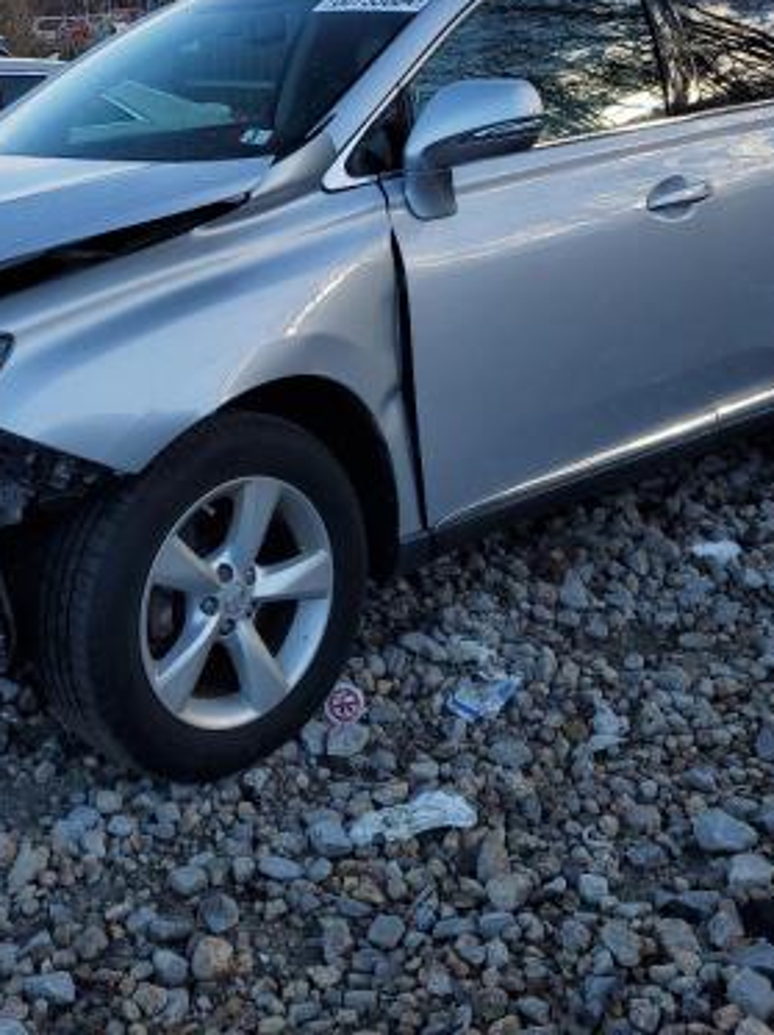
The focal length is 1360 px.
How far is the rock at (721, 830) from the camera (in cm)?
280.7
